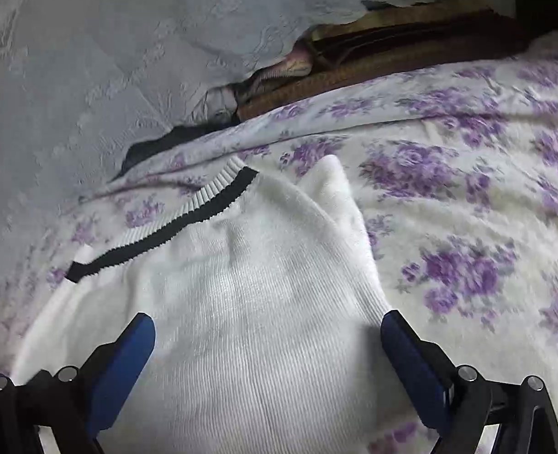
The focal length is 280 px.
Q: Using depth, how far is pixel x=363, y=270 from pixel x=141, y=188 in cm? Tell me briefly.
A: distance from pixel x=363, y=270 to pixel x=141, y=188 is roughly 35.7 cm
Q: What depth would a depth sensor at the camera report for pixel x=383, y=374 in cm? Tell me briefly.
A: The photo places pixel x=383, y=374 at a depth of 9.7 cm.
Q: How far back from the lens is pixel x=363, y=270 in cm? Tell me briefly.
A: The range from the camera to pixel x=363, y=270 is 14.0 cm.
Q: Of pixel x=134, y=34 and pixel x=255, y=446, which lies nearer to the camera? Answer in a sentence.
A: Of pixel x=255, y=446 and pixel x=134, y=34, the one nearer the lens is pixel x=255, y=446.
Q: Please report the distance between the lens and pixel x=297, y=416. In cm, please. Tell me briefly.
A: The depth of pixel x=297, y=416 is 9.6 cm.
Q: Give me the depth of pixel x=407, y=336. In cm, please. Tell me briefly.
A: The depth of pixel x=407, y=336 is 8.7 cm.
